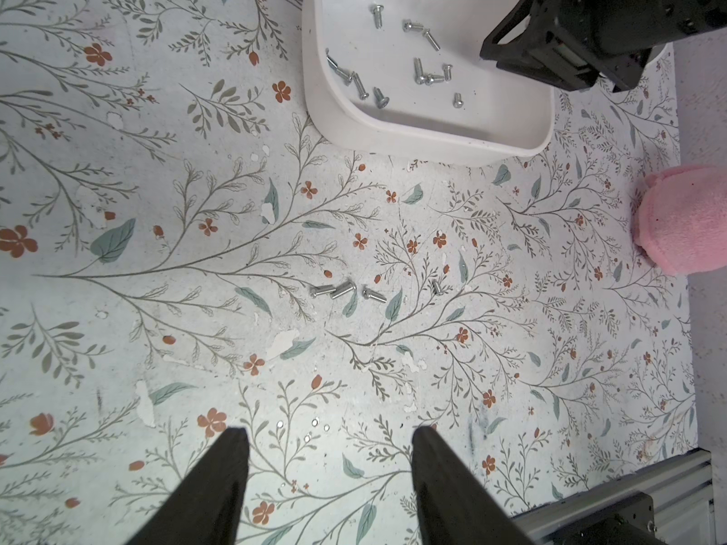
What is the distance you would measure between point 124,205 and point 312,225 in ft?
0.43

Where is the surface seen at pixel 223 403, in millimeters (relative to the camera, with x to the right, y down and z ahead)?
(-101, 88, 213)

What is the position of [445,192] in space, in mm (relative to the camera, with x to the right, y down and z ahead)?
(81, -77, 323)

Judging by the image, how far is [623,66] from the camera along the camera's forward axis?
22.8 cm

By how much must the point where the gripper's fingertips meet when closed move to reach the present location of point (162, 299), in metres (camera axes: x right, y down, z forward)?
(-0.129, -0.032, 0.102)

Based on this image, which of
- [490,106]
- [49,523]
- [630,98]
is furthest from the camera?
[630,98]

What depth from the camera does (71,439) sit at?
6.71 inches

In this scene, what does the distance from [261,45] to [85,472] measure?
0.31 metres

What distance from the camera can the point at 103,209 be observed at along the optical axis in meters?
0.18

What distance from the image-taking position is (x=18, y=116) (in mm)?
164

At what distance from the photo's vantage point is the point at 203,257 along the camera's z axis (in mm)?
211

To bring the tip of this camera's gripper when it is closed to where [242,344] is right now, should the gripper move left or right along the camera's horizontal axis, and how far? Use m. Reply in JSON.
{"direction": "left", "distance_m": 0.082}

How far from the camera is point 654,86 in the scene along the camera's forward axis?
567 mm

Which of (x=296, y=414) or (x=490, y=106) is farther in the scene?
(x=490, y=106)

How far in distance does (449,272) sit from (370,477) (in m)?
0.19

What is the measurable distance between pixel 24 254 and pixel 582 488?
0.59 m

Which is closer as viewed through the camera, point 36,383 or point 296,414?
point 36,383

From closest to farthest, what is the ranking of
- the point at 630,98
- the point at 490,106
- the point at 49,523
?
the point at 49,523
the point at 490,106
the point at 630,98

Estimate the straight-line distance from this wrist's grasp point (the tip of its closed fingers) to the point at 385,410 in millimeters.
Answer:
196

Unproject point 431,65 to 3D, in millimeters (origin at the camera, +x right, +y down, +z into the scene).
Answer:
(68, -198, 319)

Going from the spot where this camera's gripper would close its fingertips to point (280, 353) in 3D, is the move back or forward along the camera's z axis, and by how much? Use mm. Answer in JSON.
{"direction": "forward", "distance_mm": 140}

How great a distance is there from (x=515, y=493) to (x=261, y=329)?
19.7 centimetres

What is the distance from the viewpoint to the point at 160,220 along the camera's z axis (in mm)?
199

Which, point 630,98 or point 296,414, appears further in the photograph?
point 630,98

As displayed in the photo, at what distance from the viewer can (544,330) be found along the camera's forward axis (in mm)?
382

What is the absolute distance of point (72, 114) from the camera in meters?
0.18

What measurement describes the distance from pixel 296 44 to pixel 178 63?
9.8cm
